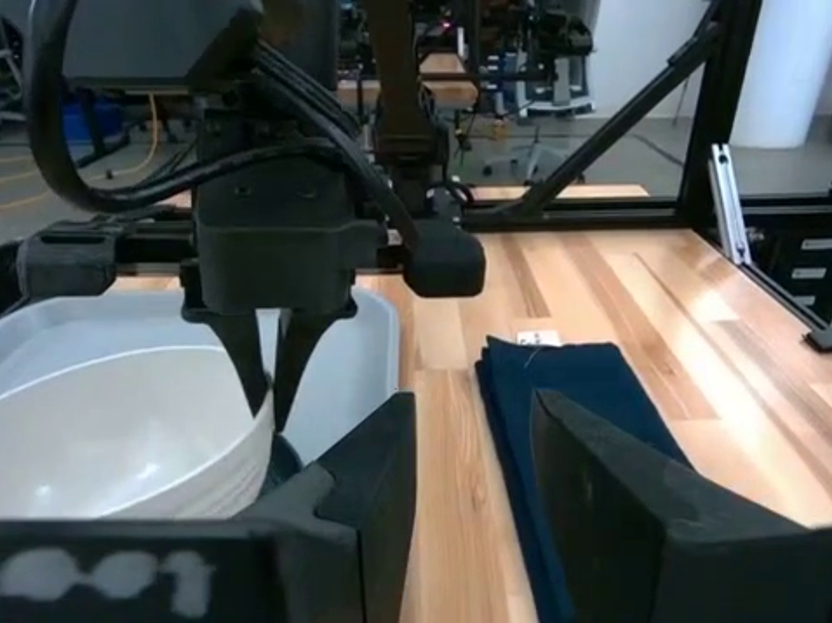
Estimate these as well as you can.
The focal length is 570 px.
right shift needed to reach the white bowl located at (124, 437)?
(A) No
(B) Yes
(A) No

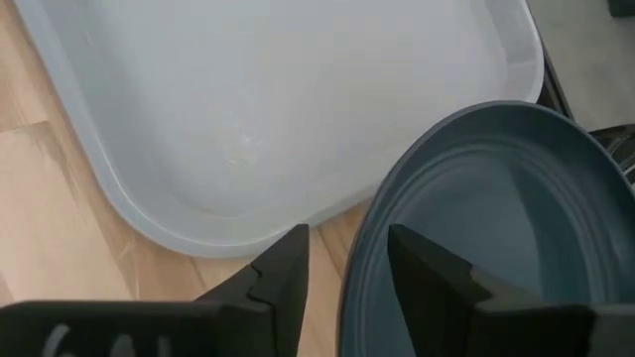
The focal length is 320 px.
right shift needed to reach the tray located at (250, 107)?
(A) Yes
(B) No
(B) No

